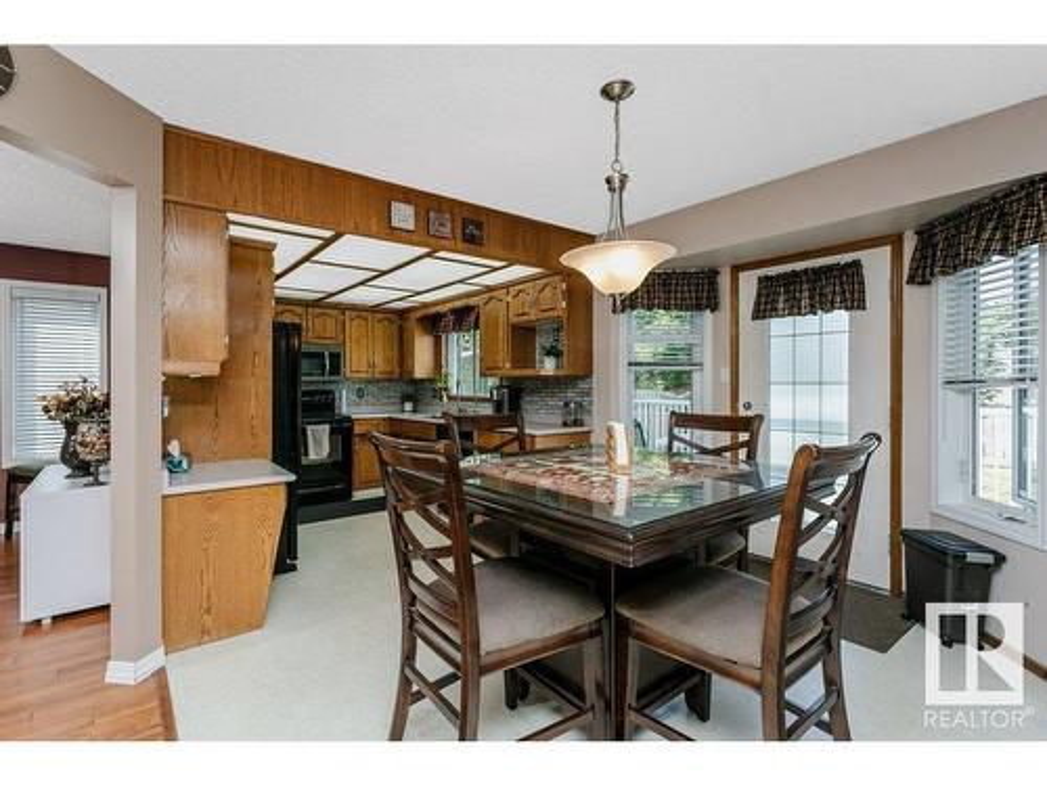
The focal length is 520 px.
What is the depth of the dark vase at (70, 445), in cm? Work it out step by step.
Edges: (63, 420), (80, 477)
Real span ~ 34.6 cm
Span in the image = sqrt((80 - 63)**2 + (477 - 420)**2) = 59 px
Depth = focal length * real span / span in the image = 520 * 34.6 / 59 = 304.9 cm
